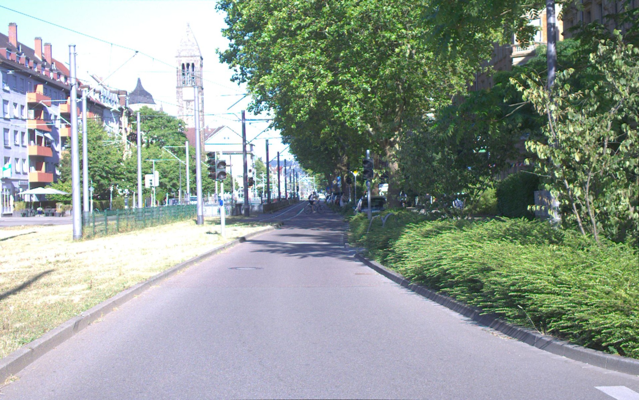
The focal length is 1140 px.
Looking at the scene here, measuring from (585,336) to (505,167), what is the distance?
15.0 meters

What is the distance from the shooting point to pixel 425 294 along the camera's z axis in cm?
1837

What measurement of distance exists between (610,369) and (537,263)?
8.87 feet

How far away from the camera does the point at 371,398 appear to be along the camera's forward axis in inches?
343

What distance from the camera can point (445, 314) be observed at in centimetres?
1565

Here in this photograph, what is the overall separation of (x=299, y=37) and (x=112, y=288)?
99.5 ft

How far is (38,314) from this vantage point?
15.1 meters

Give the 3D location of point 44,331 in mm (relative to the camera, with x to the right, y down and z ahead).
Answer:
(-3082, 1518, 12882)

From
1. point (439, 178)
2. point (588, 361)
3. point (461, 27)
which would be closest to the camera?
point (588, 361)

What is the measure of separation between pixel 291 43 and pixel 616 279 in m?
34.3

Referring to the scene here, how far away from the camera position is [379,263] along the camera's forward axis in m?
26.3

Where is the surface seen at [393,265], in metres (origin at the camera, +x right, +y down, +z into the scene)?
(1.69, 1.53, 25.50)

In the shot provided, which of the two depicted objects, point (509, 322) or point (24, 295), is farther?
point (24, 295)

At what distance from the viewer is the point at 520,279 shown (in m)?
12.7

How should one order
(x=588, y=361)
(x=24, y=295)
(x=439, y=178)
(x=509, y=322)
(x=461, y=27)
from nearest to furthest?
(x=588, y=361), (x=509, y=322), (x=24, y=295), (x=461, y=27), (x=439, y=178)

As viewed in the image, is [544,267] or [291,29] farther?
[291,29]

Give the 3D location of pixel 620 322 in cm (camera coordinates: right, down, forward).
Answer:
(271, 112, 1019)

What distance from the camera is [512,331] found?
41.7ft

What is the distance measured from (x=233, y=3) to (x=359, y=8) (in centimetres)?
999

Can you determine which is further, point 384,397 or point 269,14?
point 269,14

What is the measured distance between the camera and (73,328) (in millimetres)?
13037

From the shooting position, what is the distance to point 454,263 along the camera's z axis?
16.5 meters

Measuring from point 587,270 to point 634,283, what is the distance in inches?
42.2
